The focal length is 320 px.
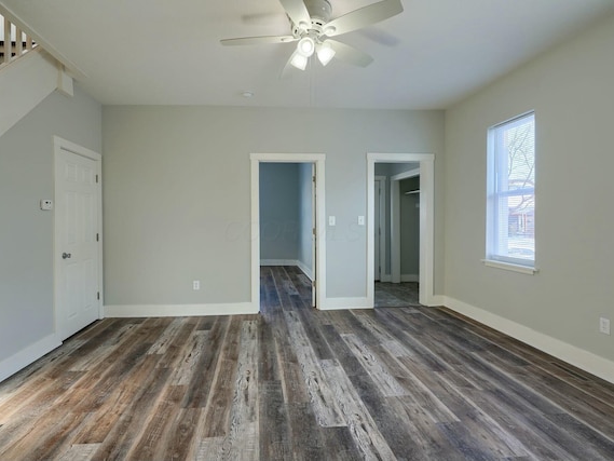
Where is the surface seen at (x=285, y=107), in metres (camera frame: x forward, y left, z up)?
(4.25, 0.29, 1.62)

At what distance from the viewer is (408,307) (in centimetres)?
459

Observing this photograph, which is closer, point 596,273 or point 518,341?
point 596,273

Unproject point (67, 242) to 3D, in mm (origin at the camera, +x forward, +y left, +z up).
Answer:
(3260, 2505, -123)

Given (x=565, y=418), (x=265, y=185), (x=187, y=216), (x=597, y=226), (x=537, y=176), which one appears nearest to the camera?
(x=565, y=418)

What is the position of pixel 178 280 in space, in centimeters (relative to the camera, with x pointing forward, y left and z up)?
(412, 167, -64)

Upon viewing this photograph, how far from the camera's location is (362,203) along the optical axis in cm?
450

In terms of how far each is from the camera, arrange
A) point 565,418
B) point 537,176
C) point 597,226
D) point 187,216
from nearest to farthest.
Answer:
point 565,418, point 597,226, point 537,176, point 187,216

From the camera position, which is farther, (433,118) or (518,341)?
(433,118)

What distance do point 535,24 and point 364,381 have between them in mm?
3026

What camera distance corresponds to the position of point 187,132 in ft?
13.5

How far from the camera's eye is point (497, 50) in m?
2.93

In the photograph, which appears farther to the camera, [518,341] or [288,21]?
[518,341]

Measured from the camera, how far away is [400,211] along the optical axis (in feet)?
20.9

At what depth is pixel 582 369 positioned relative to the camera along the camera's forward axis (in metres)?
2.73

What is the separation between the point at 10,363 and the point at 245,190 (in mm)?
2826

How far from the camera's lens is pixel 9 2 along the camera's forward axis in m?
2.13

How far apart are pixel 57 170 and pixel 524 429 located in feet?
14.1

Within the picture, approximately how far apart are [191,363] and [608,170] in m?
3.66

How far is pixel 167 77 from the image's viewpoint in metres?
3.25

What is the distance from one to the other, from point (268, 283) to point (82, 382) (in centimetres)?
403

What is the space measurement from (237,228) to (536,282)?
331cm

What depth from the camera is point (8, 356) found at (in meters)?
2.47
